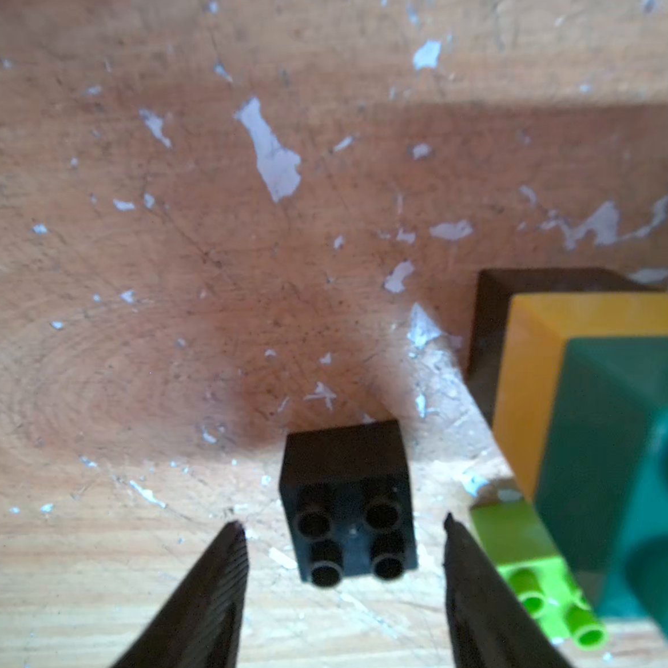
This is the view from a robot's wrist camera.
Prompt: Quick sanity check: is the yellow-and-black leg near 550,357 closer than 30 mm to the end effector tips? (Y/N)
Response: N

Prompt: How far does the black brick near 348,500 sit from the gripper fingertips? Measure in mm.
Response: 11 mm

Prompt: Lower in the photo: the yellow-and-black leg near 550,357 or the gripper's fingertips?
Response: the gripper's fingertips

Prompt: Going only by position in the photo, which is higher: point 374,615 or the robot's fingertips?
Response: the robot's fingertips

